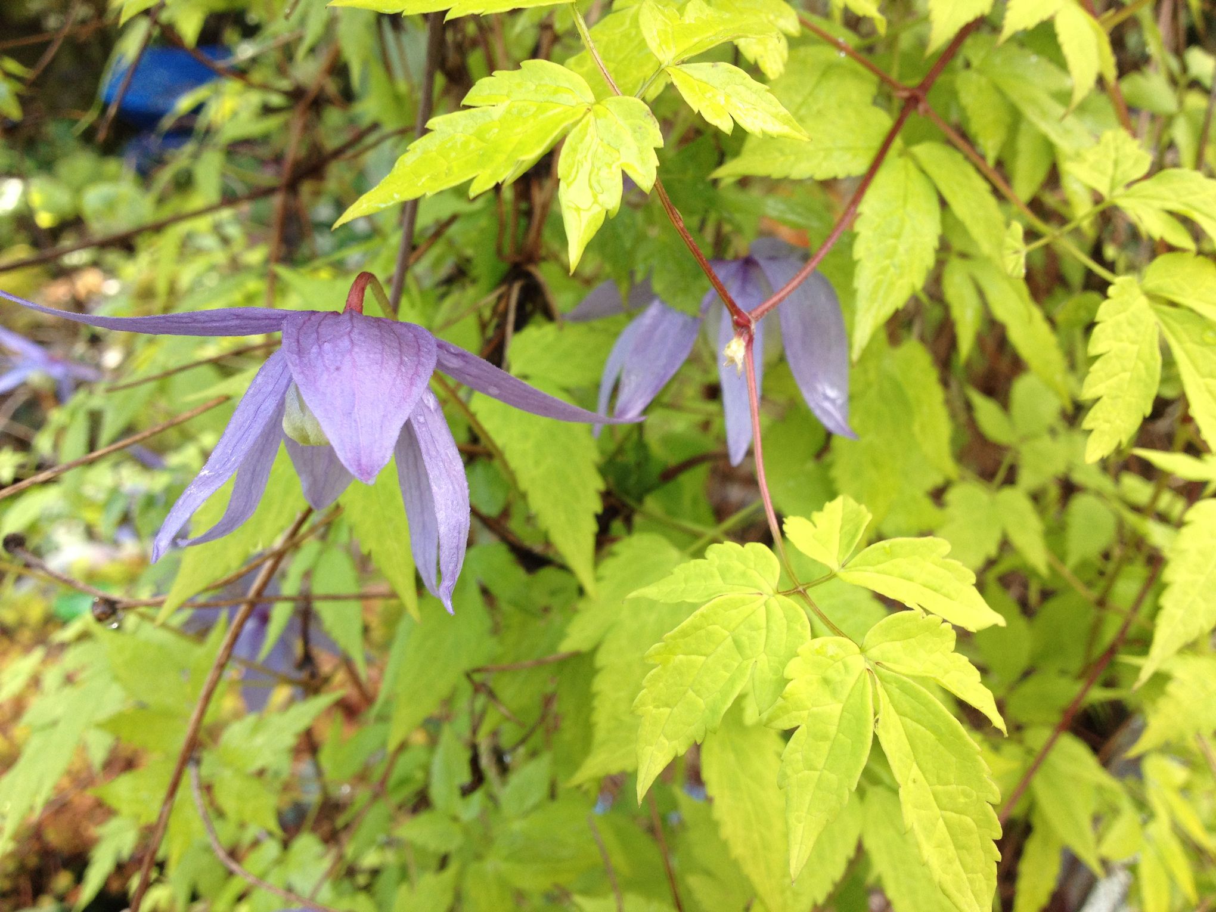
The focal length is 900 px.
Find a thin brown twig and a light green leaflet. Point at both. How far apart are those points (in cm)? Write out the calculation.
Thin brown twig: pixel (665, 198), depth ≈ 11.4 cm
Light green leaflet: pixel (524, 140), depth ≈ 10.4 cm
Difference across the image ≈ 1.7 cm
Depth difference = 11.4 − 10.4 = 1.0 cm
Total distance = √(difference across the image² + depth difference²) = √(1.7² + 1.0²) = 2.0 cm
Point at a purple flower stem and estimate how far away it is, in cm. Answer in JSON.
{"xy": [868, 175], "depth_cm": 14.5}
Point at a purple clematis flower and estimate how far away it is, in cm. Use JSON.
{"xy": [679, 338], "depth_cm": 15.7}
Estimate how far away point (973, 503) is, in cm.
20.9
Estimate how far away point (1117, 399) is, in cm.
12.8
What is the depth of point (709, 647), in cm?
10.7
